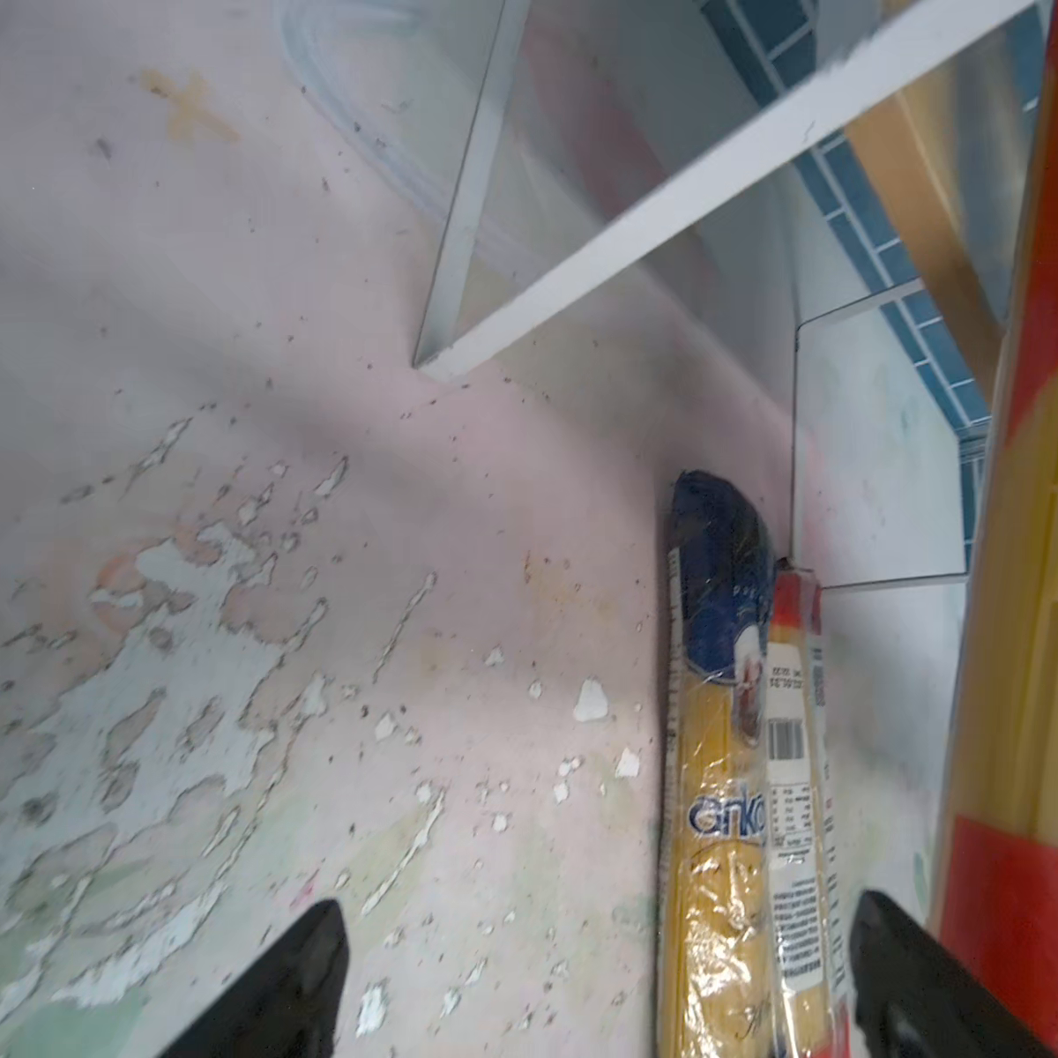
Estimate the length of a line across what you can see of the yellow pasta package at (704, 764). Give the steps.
Actual size ≈ 4.8 cm
Opposite edges: (665, 764), (762, 765)
Size in the image = √((762 - 665)² + (765 - 764)²) = 97 px
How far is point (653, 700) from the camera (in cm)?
28.7
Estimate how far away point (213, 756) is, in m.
0.16
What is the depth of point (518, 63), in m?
0.28
